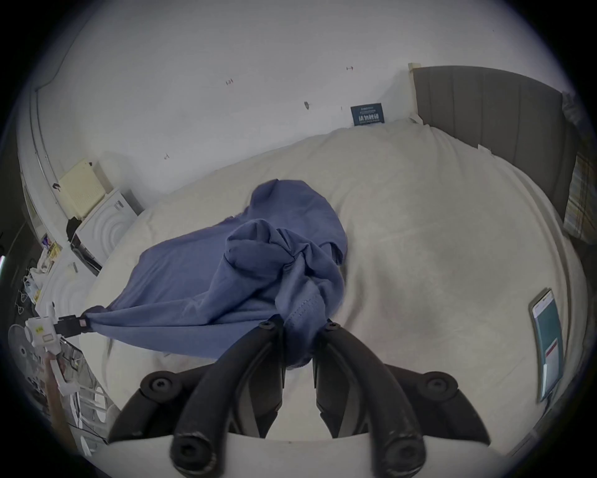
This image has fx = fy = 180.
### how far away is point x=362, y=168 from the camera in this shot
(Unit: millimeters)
I'd say 404 millimeters.

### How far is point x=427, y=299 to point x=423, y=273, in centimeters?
Roughly 3.6 centimeters in a straight line.

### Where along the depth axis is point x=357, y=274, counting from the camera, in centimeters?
Approximately 22.2 centimeters.

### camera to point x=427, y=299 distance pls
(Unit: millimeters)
That's 167 millimeters.

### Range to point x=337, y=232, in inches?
It's about 10.2 inches away.

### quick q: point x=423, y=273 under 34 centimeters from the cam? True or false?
true

